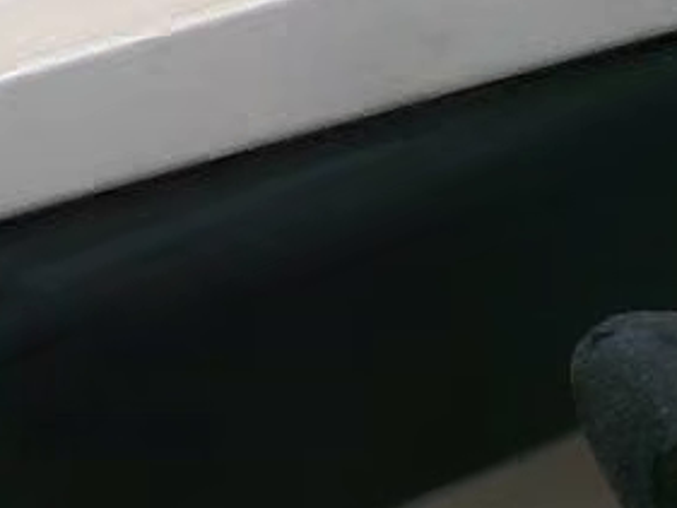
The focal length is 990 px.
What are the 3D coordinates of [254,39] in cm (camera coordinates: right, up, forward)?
(-2.0, 5.0, 23.0)

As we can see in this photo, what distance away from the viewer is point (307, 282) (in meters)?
0.243

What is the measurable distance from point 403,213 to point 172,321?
0.062m

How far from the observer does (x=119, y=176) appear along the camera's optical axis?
24.2cm

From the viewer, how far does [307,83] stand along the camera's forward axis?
241 millimetres

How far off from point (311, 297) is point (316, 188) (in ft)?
0.091

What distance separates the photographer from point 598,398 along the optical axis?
100 millimetres

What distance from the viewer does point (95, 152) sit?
0.236 metres

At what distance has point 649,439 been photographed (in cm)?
8.9

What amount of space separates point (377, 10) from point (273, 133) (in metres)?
0.039

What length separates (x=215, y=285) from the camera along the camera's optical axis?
0.234 metres

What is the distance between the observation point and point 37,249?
23.4cm

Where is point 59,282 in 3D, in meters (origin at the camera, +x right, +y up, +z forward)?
(-0.066, -0.007, 0.226)

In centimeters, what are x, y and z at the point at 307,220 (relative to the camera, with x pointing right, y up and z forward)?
(-0.8, 0.8, 23.7)

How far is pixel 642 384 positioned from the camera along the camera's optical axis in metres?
0.093
